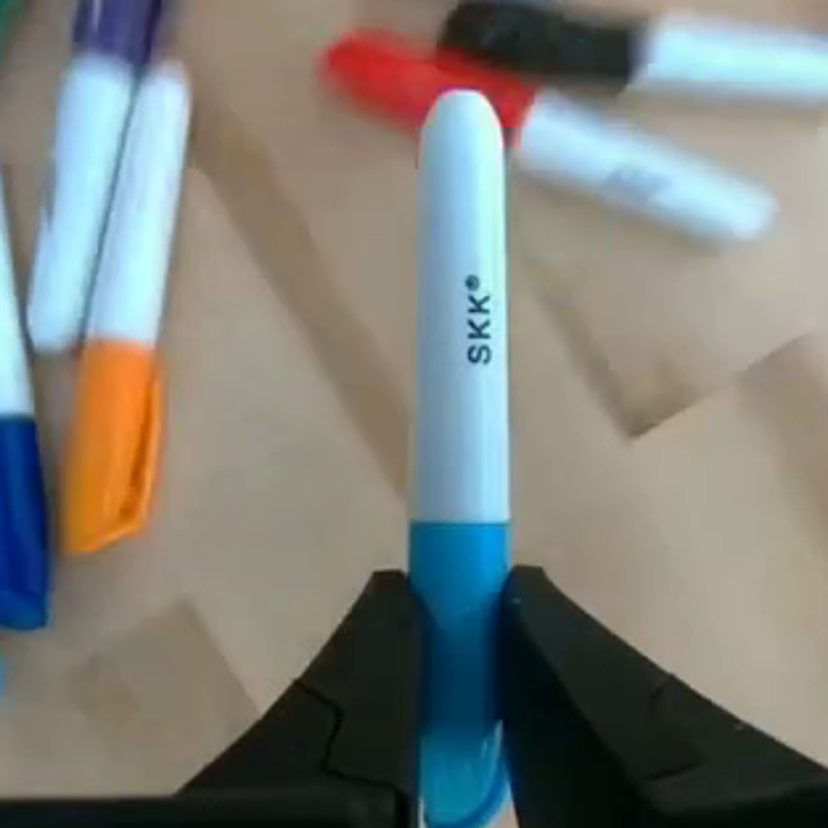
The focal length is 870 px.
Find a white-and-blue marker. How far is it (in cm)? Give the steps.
Location: (461, 437)
Edge pixels: (414, 465), (509, 465)
Size in pixels = 509 − 414 = 95 px
Physical size ≈ 1.1 cm
Depth = focal length × physical size / size in pixels = 870 × 1.1 / 95 = 10.1 cm
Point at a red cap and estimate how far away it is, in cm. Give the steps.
Location: (390, 70)
Edge pixels: (413, 130), (437, 52)
Size in pixels = √((437 − 413)² + (130 − 52)²) = 82 px
Physical size ≈ 1.6 cm
Depth = focal length × physical size / size in pixels = 870 × 1.6 / 82 = 17.0 cm
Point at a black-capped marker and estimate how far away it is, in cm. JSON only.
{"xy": [667, 54], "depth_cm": 16.3}
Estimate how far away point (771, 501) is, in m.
0.170
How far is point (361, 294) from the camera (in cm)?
16.3
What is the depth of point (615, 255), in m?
0.168
